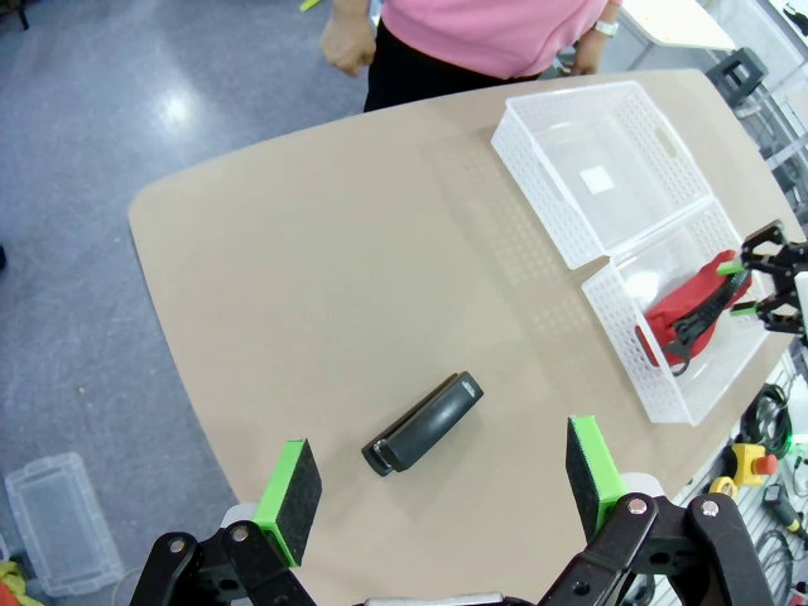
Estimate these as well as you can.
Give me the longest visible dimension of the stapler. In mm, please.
122
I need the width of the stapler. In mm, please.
36
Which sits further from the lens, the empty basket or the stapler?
empty basket
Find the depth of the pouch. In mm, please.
450
